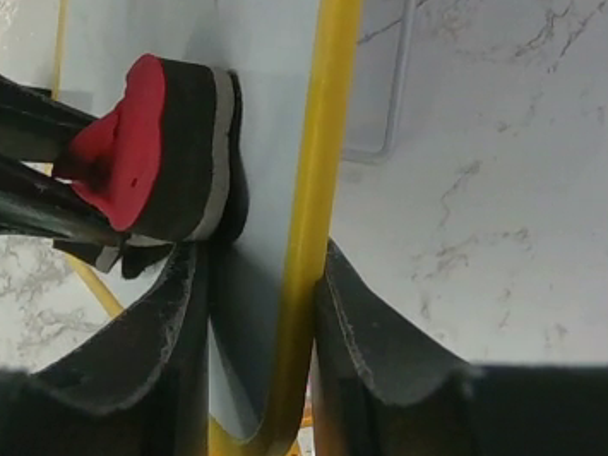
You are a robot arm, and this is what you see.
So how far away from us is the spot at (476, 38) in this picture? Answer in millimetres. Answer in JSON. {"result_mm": 261}
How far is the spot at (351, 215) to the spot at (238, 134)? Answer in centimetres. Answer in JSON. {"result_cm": 15.3}
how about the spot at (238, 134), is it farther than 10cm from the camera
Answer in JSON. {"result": true}
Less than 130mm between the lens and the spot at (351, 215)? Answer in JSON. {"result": false}
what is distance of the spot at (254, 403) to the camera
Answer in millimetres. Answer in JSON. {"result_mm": 127}
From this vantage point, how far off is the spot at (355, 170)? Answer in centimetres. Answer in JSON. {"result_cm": 28.0}
